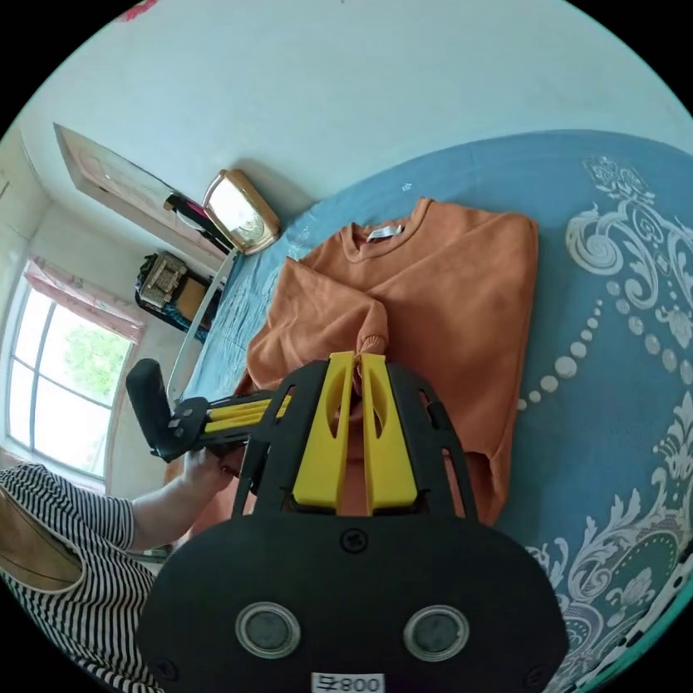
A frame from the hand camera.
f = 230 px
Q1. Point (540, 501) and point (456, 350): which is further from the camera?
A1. point (456, 350)

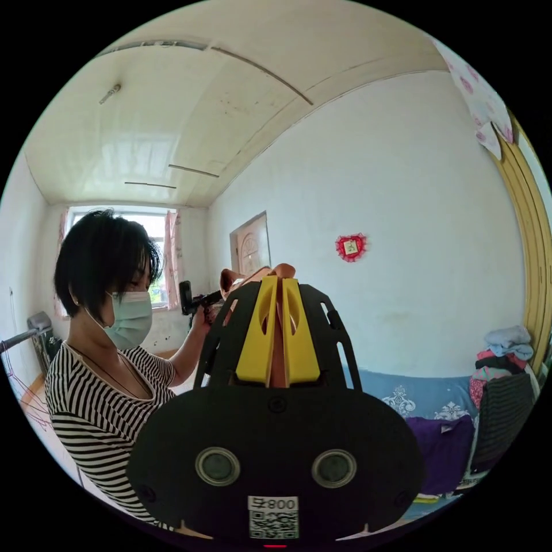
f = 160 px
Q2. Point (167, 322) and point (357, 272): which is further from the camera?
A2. point (167, 322)

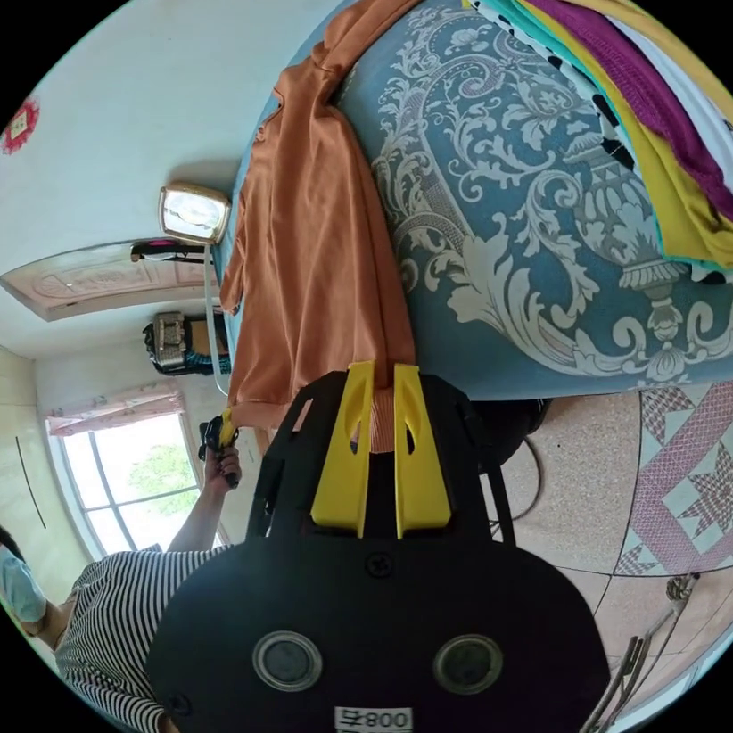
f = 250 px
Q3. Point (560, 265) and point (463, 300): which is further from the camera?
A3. point (463, 300)

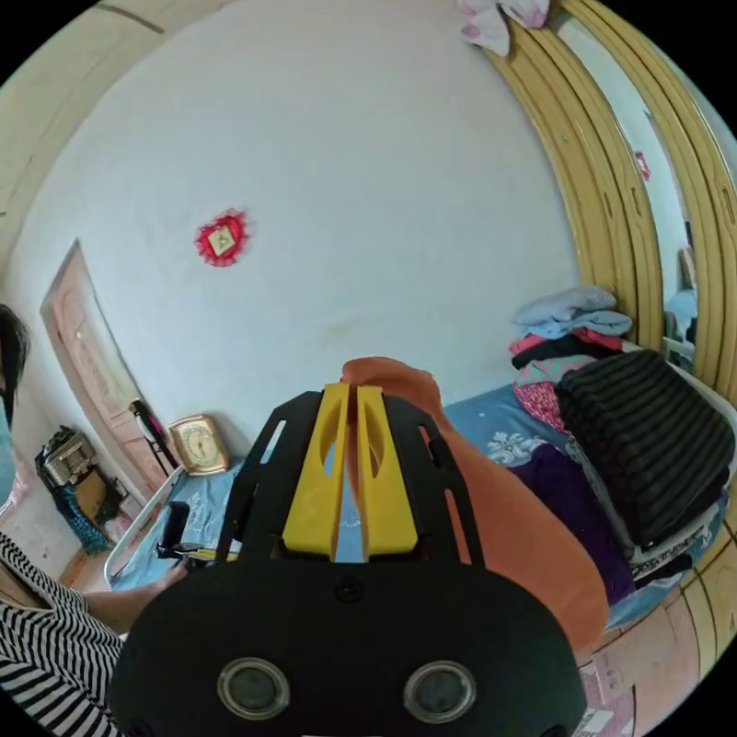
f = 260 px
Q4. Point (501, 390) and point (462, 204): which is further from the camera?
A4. point (501, 390)

